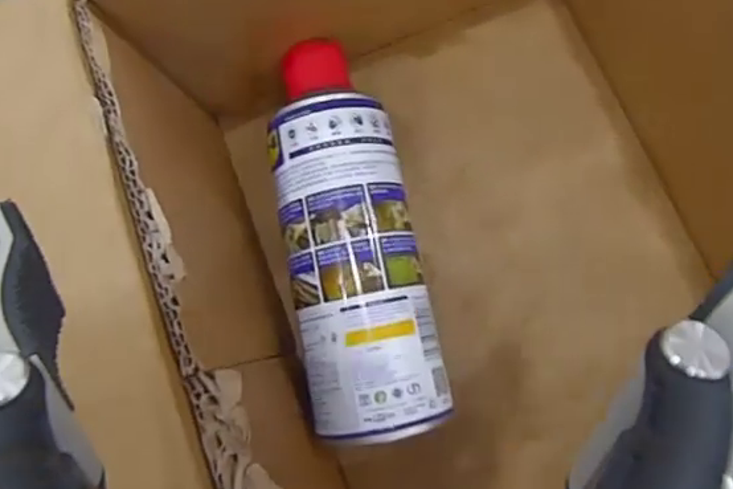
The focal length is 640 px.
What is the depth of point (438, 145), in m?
0.357
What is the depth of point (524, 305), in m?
0.333
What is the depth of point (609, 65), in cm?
34.8
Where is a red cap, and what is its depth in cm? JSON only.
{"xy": [315, 66], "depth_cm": 32.5}
